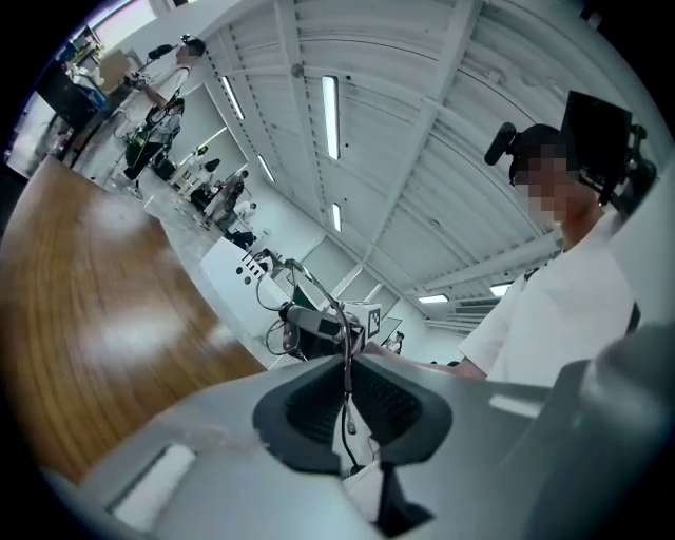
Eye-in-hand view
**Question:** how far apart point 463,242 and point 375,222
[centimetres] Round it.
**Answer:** 187 centimetres

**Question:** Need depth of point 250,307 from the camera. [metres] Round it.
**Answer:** 1.92 metres

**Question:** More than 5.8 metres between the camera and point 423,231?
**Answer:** No

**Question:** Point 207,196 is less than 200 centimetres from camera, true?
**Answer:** No

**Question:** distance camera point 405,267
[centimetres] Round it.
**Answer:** 405 centimetres

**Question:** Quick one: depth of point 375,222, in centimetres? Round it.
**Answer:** 342 centimetres

